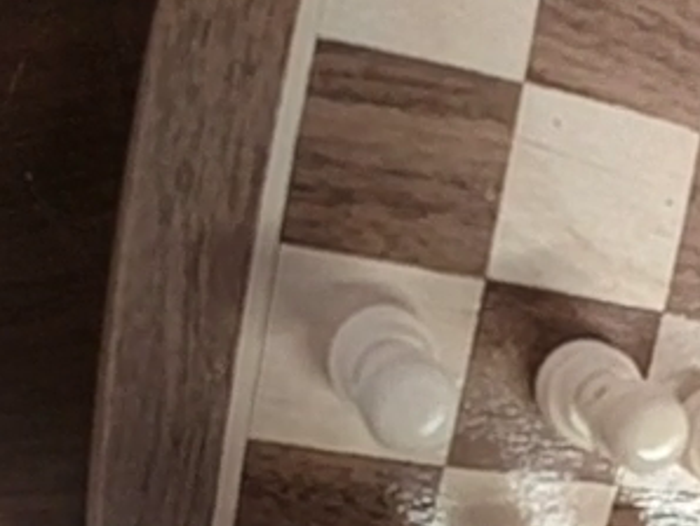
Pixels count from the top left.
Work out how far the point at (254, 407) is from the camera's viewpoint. 4.5 inches.
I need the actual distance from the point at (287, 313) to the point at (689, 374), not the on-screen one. 2.6 inches.
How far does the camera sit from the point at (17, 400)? 5.3 inches.
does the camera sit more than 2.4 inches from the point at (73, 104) Yes.
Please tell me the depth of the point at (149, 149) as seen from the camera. 4.3 inches.
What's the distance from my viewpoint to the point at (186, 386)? 4.5 inches.
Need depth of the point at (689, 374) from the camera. 4.8 inches.
